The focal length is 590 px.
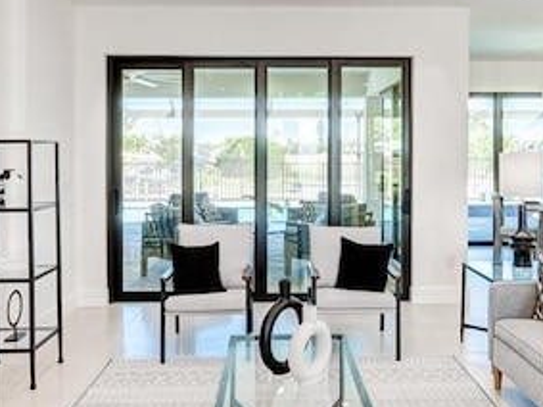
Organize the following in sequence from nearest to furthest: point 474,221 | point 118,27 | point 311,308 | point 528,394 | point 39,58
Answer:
point 311,308 < point 528,394 < point 39,58 < point 118,27 < point 474,221

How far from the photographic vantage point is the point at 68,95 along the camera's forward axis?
5.23m

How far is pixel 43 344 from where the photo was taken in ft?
13.5

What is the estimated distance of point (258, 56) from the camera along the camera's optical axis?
5.41m

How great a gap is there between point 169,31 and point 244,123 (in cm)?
108

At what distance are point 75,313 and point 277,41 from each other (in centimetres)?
301

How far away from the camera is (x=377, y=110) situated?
557cm

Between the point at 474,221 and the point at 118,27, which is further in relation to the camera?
the point at 474,221

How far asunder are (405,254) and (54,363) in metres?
3.09

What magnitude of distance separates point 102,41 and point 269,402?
3996mm

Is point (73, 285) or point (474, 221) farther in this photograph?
point (474, 221)

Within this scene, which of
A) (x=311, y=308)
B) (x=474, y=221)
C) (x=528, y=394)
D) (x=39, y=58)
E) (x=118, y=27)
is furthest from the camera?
(x=474, y=221)

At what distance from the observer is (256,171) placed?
219 inches

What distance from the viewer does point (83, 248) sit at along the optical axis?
5601 mm

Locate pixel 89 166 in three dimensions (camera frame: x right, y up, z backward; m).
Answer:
(-1.66, 0.35, -5.52)

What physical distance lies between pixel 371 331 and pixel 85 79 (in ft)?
11.0

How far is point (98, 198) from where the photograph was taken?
556cm

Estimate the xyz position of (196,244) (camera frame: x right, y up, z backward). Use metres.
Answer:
(-0.58, -0.32, -4.76)

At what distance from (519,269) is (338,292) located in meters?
1.38

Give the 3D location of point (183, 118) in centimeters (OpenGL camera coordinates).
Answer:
(-81, 80, -553)

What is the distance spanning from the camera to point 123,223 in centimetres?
569

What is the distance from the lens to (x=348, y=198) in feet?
18.5

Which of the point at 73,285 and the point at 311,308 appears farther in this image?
the point at 73,285
